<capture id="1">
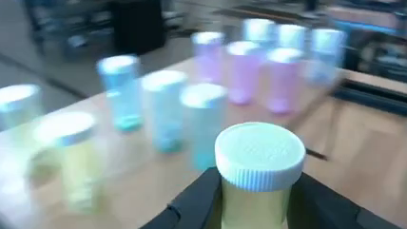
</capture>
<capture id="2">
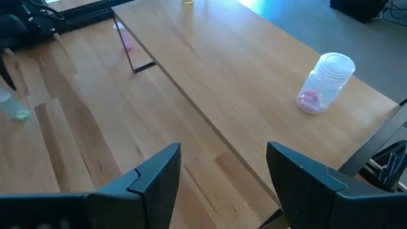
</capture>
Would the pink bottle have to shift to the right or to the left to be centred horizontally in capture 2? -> left
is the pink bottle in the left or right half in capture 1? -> right
